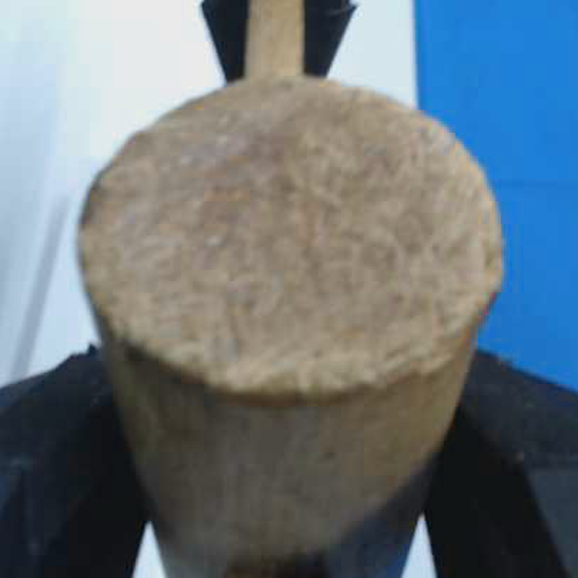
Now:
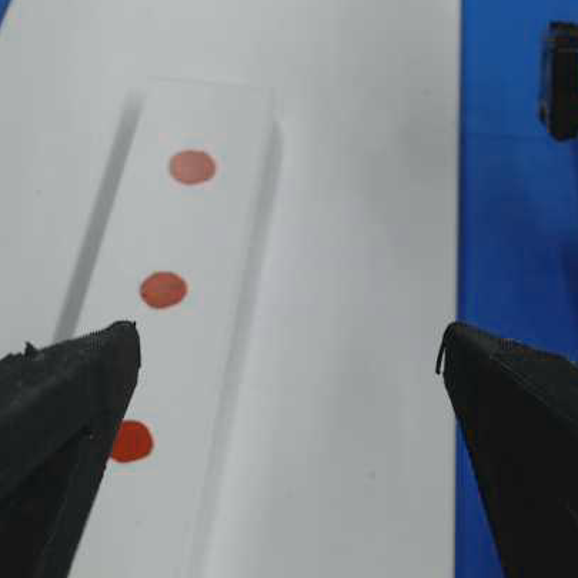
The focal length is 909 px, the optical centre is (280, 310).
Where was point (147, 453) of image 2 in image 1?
out of view
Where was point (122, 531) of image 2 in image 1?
out of view
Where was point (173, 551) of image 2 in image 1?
out of view
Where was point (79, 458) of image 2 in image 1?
on the gripper
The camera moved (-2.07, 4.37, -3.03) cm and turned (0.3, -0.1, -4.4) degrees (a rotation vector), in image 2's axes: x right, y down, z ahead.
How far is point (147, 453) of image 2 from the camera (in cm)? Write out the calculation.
Same point in image 1: out of view, so can't triangulate
Estimated depth ≈ 30.3 cm
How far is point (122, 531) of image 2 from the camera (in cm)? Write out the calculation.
Same point in image 1: out of view, so can't triangulate
Estimated depth ≈ 28.8 cm
